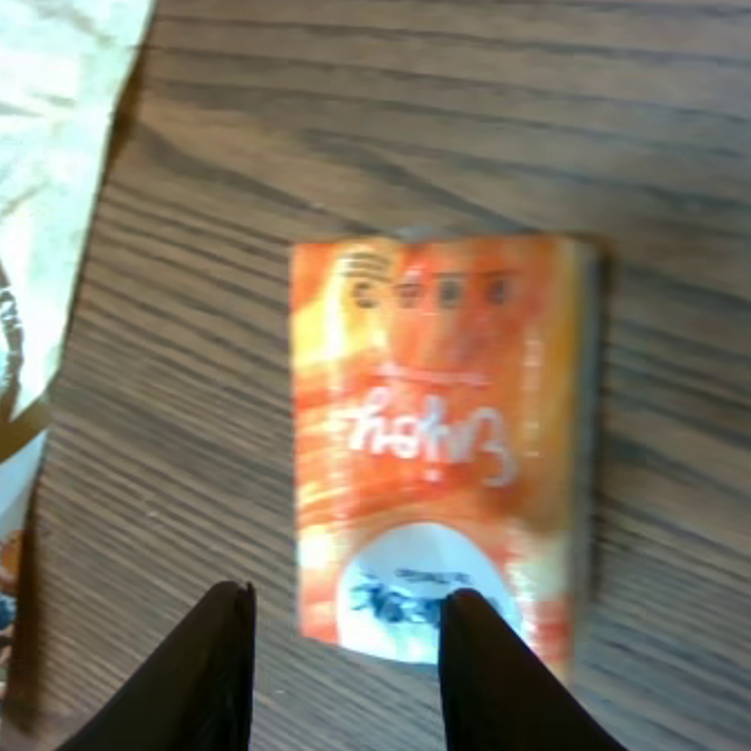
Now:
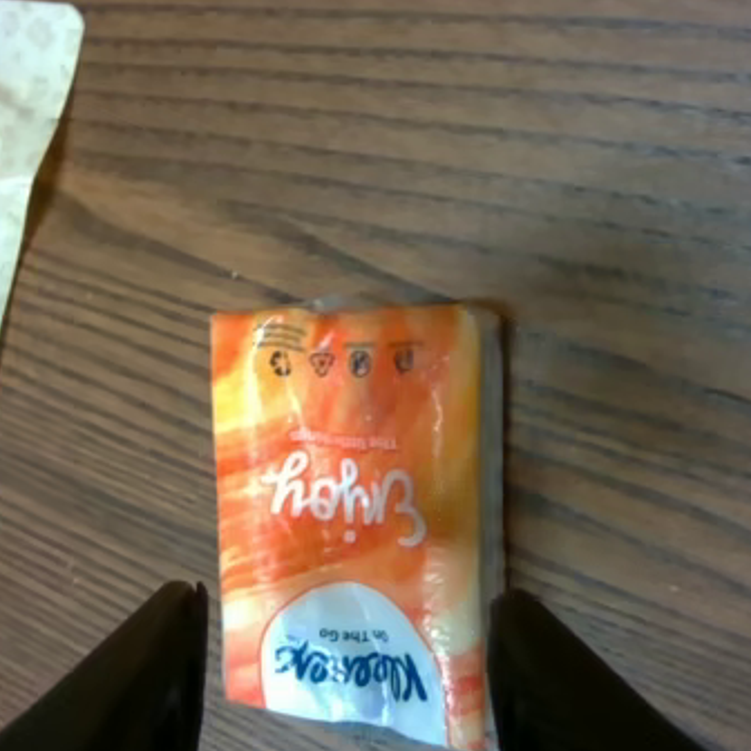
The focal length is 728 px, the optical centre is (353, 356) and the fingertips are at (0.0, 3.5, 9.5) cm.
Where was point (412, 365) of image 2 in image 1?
[505, 297]
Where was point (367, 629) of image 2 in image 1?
[447, 570]
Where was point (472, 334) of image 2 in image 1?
[572, 265]
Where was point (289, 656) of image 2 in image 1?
[365, 594]
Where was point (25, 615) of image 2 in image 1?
[104, 546]
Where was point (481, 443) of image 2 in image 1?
[575, 384]
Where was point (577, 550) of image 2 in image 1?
[671, 501]
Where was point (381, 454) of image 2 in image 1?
[468, 391]
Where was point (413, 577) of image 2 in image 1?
[499, 519]
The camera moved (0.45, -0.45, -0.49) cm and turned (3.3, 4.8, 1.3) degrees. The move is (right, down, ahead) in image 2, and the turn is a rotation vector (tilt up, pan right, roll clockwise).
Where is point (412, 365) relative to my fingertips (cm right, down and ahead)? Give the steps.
Same point in image 1: (505, 297)
Lens distortion: small
With the camera's turn undone = (505, 297) rotated by (-3.3, -4.8, -1.3) degrees = (441, 337)
Parallax in x = 441 - 412 = 29 px
Pixels from centre = 441 - 353 = 88 px
Depth = (focal length * move right - pixels from centre * move ahead) / parallax = (728 * 0.45 - 88 * (-0.49)) / 29 = (327.6 - (-43.12)) / 29 = 370.72 / 29 = 12.8 cm
Right of the camera = (x - centre x) * depth / focal length = (412 - 353) * 12.8 / 728 = 1.0 cm
Down from the camera = (y - centre y) * depth / focal length = (365 - 356) * 12.8 / 728 = 0.2 cm
Offset = (right, down, depth) - fingertips = (1.0, 0.2, 12.8) - (0.0, 3.5, 9.5) = (1.0, -3.3, 3.3) cm
Is that point where the fingertips would close? no
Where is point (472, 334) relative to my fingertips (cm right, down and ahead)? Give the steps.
Same point in image 1: (572, 265)
Lens distortion: small
With the camera's turn undone = (572, 265) rotated by (-3.3, -4.8, -1.3) degrees = (504, 305)
Parallax in x = 504 - 472 = 32 px
Pixels from centre = 504 - 353 = 151 px
Depth = (focal length * move right - pixels from centre * move ahead) / parallax = (728 * 0.45 - 151 * (-0.49)) / 32 = (327.6 - (-73.99)) / 32 = 401.59 / 32 = 12.5 cm
Right of the camera = (x - centre x) * depth / focal length = (472 - 353) * 12.5 / 728 = 2.0 cm
Down from the camera = (y - centre y) * depth / focal length = (334 - 356) * 12.5 / 728 = -0.4 cm
Offset = (right, down, depth) - fingertips = (2.0, -0.4, 12.5) - (0.0, 3.5, 9.5) = (2.0, -3.9, 3.0) cm
Is that point where the fingertips would close? no
